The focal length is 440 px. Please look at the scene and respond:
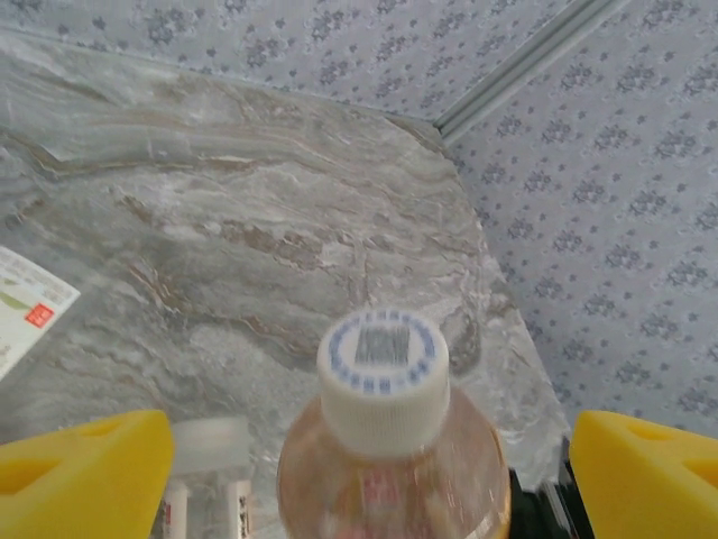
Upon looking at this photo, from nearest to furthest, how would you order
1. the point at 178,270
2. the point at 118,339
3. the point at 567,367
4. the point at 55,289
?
the point at 55,289
the point at 118,339
the point at 178,270
the point at 567,367

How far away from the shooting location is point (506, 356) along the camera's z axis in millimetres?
658

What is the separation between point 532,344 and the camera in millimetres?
715

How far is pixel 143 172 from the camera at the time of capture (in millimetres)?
410

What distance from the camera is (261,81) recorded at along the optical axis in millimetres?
574

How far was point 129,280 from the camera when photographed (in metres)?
0.36

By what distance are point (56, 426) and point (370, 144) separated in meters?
0.52

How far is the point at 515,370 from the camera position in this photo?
2.158ft

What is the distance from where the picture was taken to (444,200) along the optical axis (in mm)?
726

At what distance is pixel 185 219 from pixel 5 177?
5.39 inches

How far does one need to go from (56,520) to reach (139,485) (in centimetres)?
2.0

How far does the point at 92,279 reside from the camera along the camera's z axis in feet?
1.14

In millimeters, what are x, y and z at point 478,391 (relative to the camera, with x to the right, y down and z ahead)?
(151, 161, 584)

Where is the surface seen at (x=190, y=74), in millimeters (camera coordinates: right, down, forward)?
(-197, -221, 495)

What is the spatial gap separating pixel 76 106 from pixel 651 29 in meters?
0.73

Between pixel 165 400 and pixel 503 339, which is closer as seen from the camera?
pixel 165 400

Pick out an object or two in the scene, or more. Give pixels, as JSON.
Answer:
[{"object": "small white-capped bottle", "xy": [208, 449]}]

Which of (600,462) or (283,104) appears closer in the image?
(600,462)
